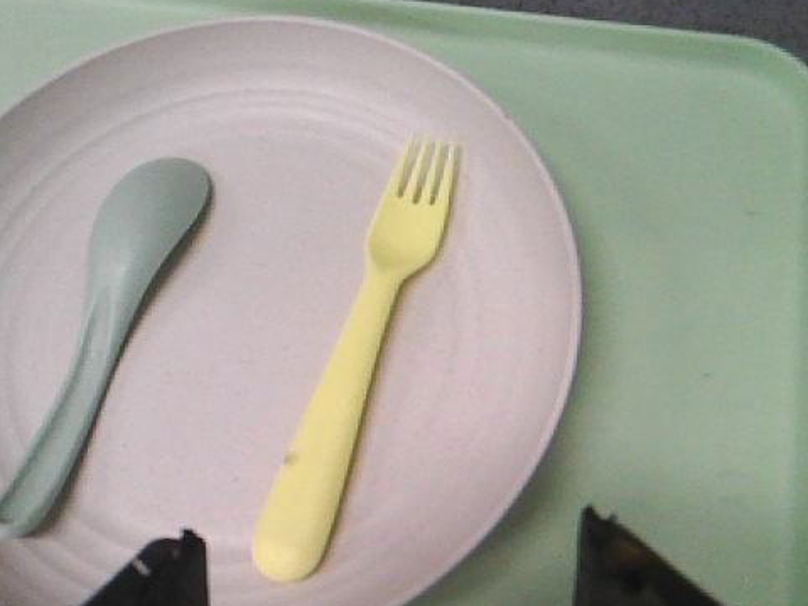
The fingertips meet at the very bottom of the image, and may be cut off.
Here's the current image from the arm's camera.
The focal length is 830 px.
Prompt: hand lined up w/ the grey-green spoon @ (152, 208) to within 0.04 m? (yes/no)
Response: No

